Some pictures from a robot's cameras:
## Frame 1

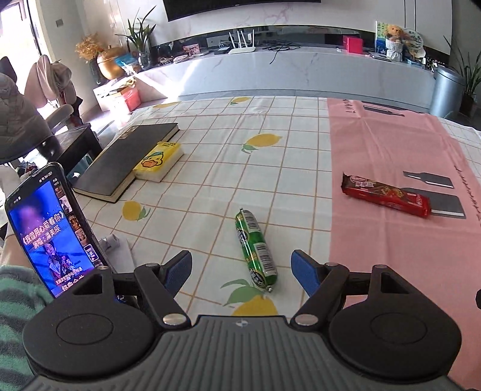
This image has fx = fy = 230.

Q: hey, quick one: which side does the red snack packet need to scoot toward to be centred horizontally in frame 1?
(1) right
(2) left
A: 2
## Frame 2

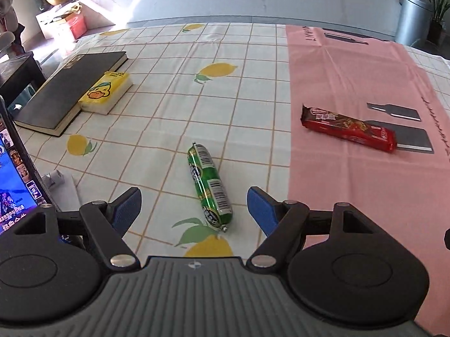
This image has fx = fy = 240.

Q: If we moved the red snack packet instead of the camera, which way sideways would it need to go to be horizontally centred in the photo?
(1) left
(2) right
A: 1
